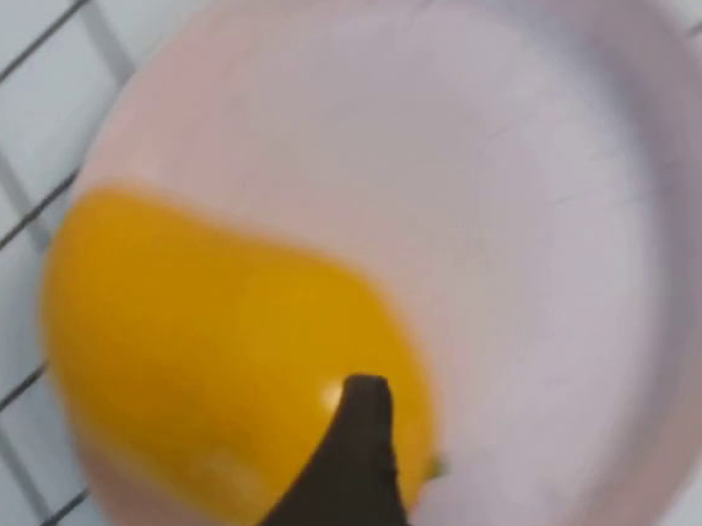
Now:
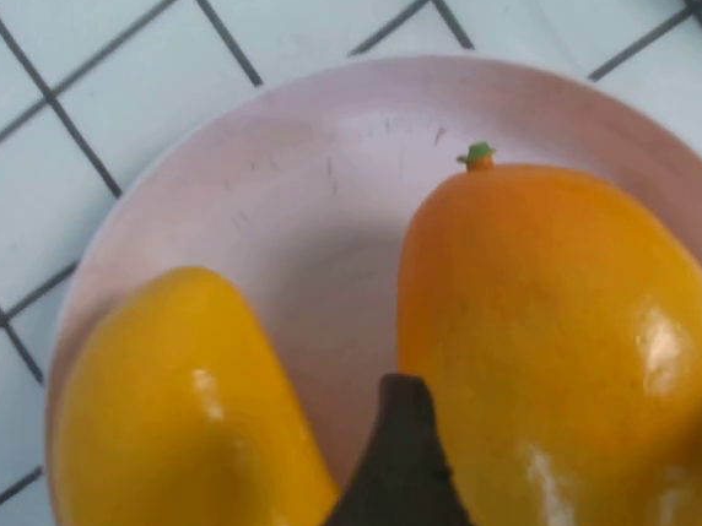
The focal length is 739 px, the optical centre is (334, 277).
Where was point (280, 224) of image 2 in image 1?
[260, 115]
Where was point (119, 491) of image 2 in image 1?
[114, 321]
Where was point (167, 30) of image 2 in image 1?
out of view
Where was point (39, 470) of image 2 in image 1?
hidden
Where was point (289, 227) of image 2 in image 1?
[268, 117]
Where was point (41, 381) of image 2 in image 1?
hidden
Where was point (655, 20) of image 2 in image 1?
out of view
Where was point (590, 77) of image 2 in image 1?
out of view
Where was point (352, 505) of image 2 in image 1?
on the gripper
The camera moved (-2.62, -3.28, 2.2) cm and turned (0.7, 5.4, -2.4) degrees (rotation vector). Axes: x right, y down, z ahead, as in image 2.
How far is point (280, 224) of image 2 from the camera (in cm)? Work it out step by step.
Same point in image 1: (260, 115)
Lens distortion: small
Without the rotation = (260, 115) rotated by (-0.7, -5.4, 2.4) degrees = (196, 118)
Shift in y = 118 - 224 = -106 px
Pixels from centre = 118 - 277 = -159 px
Depth = (focal length * move down - pixels from centre * move ahead) / shift = (739 * (-3.28) - (-159) * 2.2) / (-106) = (-2423.92 - (-349.8)) / (-106) = -2074.12 / (-106) = 19.6 cm
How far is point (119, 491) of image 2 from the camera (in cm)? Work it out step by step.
Same point in image 1: (114, 321)
Lens distortion: small
Without the rotation = (114, 321) rotated by (-0.7, -5.4, 2.4) degrees = (34, 321)
Shift in y = 321 - 491 = -170 px
Pixels from centre = 321 - 277 = 44 px
Depth = (focal length * move down - pixels from centre * move ahead) / shift = (739 * (-3.28) - 44 * 2.2) / (-170) = (-2423.92 - 96.8) / (-170) = -2520.72 / (-170) = 14.8 cm
